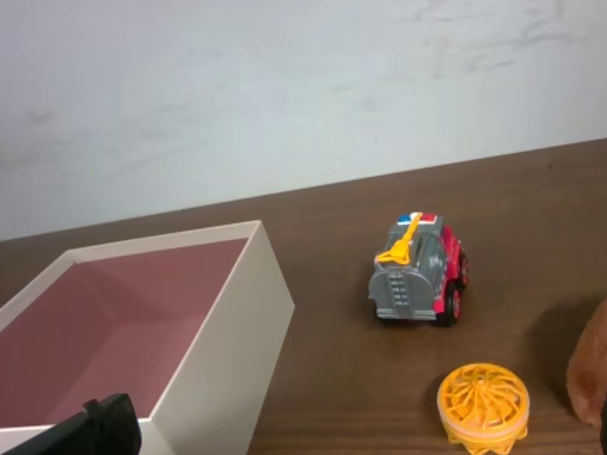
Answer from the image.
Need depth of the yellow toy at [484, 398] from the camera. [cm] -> 26.2 centimeters.
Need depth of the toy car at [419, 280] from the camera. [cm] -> 31.3 centimeters.
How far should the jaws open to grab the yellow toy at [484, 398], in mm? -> 50 millimeters.
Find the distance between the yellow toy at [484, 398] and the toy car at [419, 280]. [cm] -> 8.8 centimeters.
